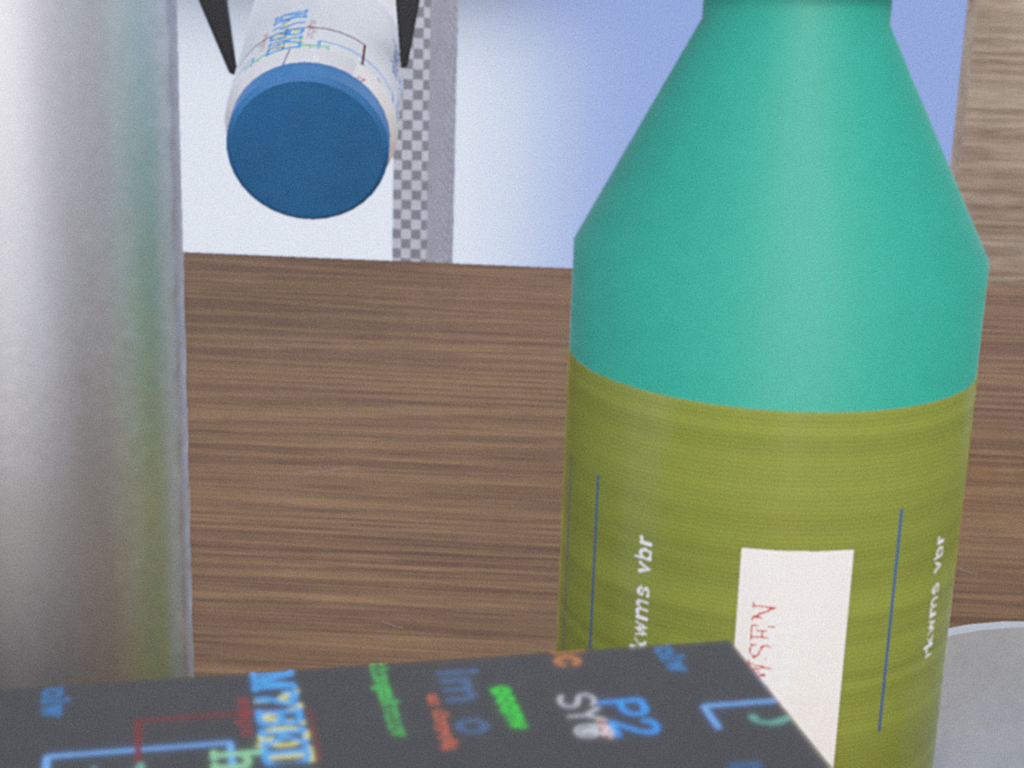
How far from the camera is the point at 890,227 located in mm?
215

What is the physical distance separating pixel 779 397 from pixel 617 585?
0.038 m

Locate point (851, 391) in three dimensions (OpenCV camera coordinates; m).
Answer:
(0.044, 0.001, 0.216)

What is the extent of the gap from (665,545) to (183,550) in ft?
0.212

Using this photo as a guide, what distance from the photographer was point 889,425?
21.9 centimetres

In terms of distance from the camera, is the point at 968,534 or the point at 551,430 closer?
the point at 968,534

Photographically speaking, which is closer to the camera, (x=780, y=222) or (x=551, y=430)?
(x=780, y=222)

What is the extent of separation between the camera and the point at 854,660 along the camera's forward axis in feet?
0.746

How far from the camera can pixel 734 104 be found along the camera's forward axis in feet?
0.717

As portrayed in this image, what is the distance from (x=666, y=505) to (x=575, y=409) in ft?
0.074

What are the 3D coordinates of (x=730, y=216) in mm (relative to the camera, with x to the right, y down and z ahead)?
(28, -22, 215)

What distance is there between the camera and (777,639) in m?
0.225

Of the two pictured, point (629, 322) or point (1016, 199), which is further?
point (1016, 199)

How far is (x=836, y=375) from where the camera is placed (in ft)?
0.704

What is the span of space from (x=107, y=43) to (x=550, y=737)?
0.095 meters

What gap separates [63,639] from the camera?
0.194 m

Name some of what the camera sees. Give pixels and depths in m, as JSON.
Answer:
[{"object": "jar", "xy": [315, 104], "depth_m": 0.634}]

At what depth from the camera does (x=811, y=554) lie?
221mm
